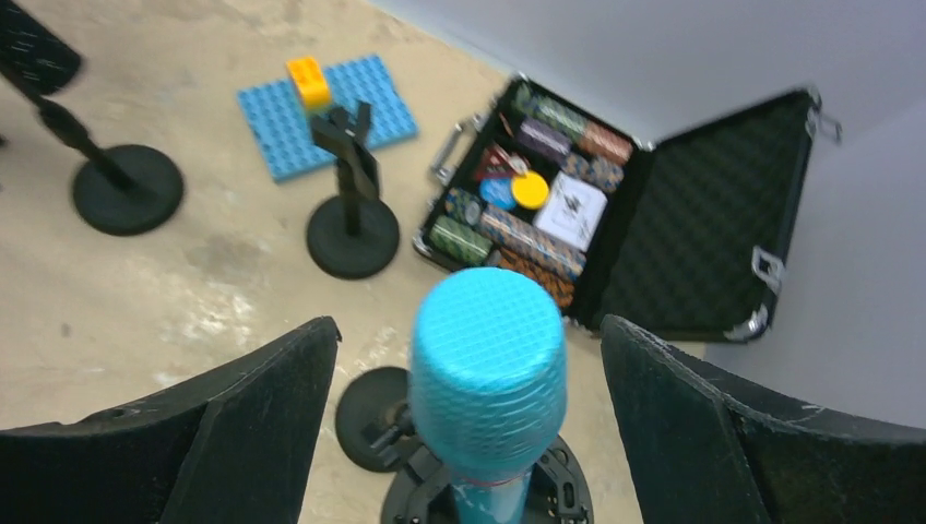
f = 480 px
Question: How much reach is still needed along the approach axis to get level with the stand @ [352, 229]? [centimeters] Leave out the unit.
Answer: 32.2

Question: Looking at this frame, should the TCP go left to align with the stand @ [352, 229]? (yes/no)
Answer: Yes.

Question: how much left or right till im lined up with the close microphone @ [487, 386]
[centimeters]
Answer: right: 0.5

